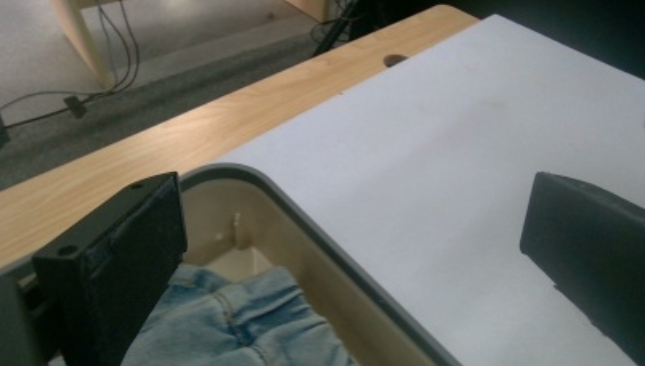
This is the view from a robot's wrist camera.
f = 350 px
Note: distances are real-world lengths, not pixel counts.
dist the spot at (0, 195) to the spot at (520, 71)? 64.3 cm
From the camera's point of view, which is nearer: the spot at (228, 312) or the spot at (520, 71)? The spot at (228, 312)
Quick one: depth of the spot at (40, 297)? 5.8 cm
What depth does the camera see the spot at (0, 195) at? 32.0 cm
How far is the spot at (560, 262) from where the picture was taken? 8.3 cm
